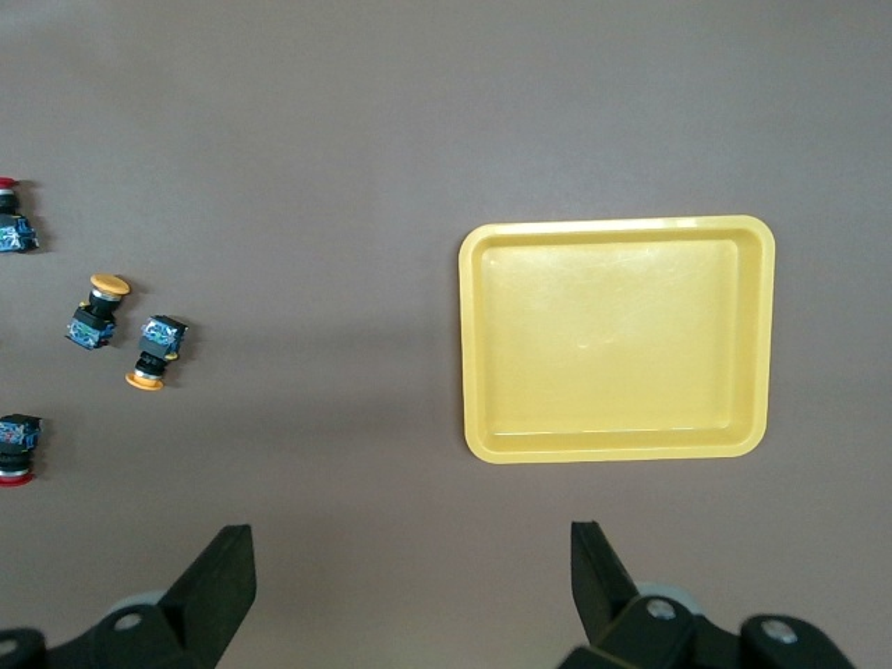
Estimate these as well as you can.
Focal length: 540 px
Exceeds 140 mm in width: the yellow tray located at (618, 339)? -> yes
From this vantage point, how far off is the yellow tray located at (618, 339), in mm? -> ~606 mm
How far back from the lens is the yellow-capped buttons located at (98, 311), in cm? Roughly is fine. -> ~59 cm
